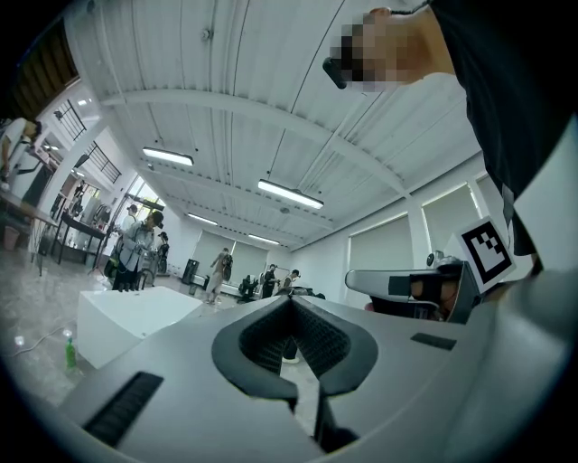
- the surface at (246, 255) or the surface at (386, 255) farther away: surface at (246, 255)
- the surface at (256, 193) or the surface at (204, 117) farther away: surface at (256, 193)
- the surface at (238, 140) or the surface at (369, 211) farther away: surface at (369, 211)
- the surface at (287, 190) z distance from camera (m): 2.22
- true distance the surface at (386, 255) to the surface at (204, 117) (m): 3.72
